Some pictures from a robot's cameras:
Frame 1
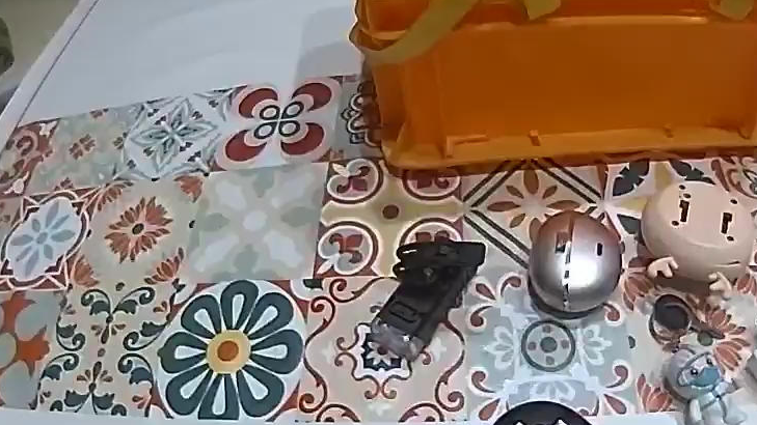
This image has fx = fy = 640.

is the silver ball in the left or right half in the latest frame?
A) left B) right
B)
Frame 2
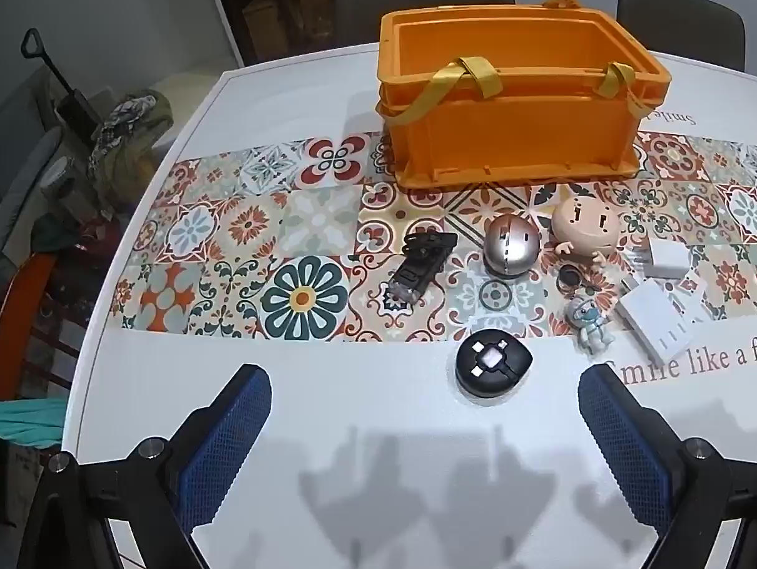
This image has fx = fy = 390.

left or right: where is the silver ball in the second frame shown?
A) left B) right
B)
